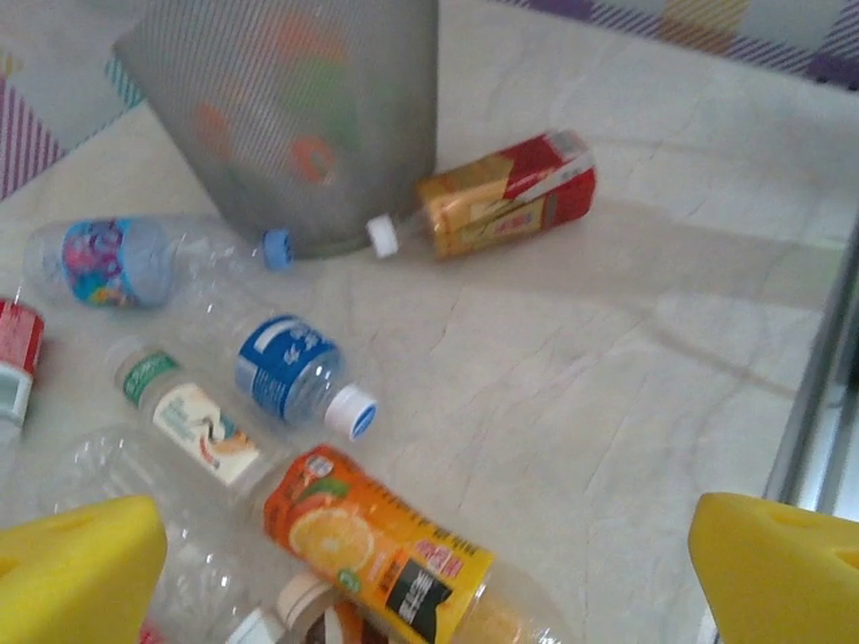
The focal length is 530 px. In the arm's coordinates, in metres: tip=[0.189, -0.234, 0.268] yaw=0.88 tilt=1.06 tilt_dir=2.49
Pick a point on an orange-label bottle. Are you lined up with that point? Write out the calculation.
Orange-label bottle: at (416, 573)
Going straight down, the gripper lands at: (454, 624)
Offset right in the picture ≈ -0.018 m
Offset up in the picture ≈ 0.022 m
Picture right, in the arm's axes = (cos(yaw), sin(yaw)) = (cos(0.88), sin(0.88)) = (0.637, 0.771)
Picture up, in the arm's axes = (-sin(yaw), cos(yaw)) = (-0.771, 0.637)
Move = offset right × picture right + offset up × picture up = -0.018 × (0.637, 0.771) + 0.022 × (-0.771, 0.637) = (-0.028, 0.000) m
New position = tip + move = (0.189, -0.234) + (-0.028, 0.000) = (0.161, -0.234) m
Distance to move = √((-0.028)² + 0.000²) = 0.028 m
Lined up (within 0.02 m)? 0.028 ≥ 0.02, so no
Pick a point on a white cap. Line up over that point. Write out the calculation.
White cap: at (350, 415)
Going straight down, the gripper lands at: (454, 624)
Offset right in the picture ≈ -0.061 m
Offset up in the picture ≈ 0.116 m
Picture right, in the arm's axes = (cos(yaw), sin(yaw)) = (cos(0.88), sin(0.88)) = (0.637, 0.771)
Picture up, in the arm's axes = (-sin(yaw), cos(yaw)) = (-0.771, 0.637)
Move = offset right × picture right + offset up × picture up = -0.061 × (0.637, 0.771) + 0.116 × (-0.771, 0.637) = (-0.128, 0.027) m
New position = tip + move = (0.189, -0.234) + (-0.128, 0.027) = (0.061, -0.207) m
Distance to move = √((-0.128)² + 0.027²) = 0.131 m
Lined up before the move (within 0.02 m)? 0.131 ≥ 0.02, so no
